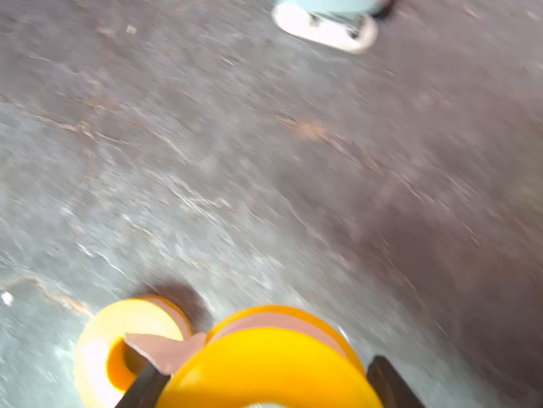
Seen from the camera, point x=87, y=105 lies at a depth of 9 in.
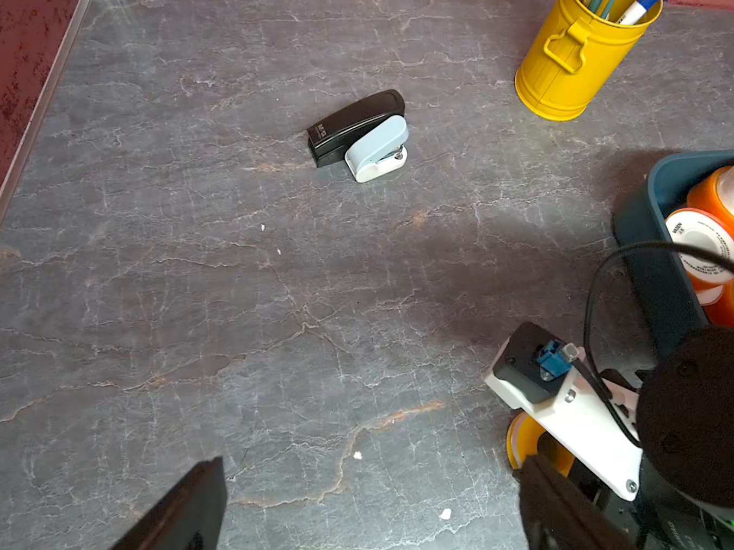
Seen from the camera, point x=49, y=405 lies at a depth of 12 in.
